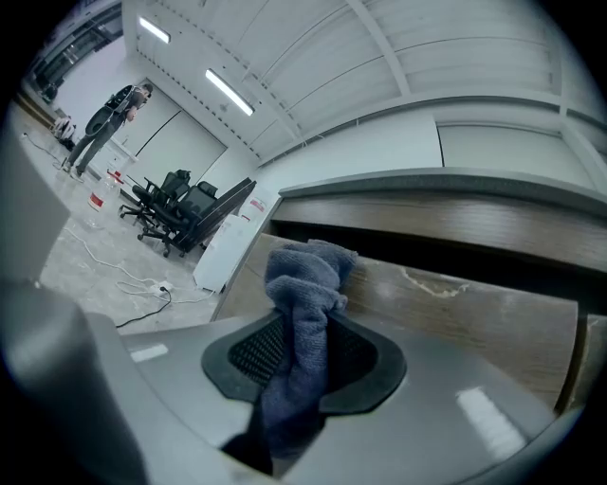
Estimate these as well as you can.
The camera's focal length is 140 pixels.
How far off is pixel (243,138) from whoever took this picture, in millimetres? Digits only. 2879
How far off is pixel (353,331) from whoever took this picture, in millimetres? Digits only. 67
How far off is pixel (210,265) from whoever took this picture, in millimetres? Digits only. 1195
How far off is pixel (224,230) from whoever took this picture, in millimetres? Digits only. 1313
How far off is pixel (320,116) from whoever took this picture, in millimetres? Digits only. 1758
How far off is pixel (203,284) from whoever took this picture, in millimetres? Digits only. 1164
